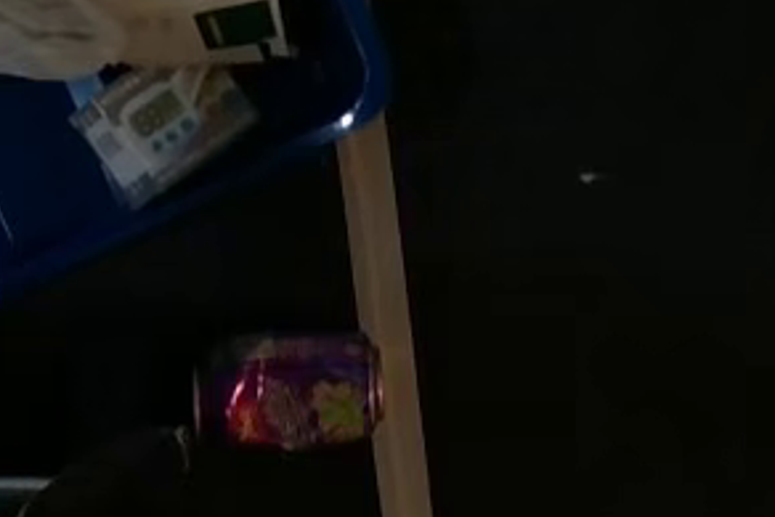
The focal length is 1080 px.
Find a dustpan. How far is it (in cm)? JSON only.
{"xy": [9, 160], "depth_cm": 53.2}
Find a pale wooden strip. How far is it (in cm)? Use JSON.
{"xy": [394, 515], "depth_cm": 57.8}
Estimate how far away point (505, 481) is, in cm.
58.8
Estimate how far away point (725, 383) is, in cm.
60.0
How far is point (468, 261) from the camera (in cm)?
57.8
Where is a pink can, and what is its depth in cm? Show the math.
Location: (287, 391)
Opposite edges: (194, 395), (379, 391)
Apparent span = √((379 - 194)² + (395 - 391)²) = 185 px
Actual span ≈ 9.3 cm
Distance from the camera = focal length × actual span / apparent span = 1080 × 9.3 / 185 = 54.3 cm
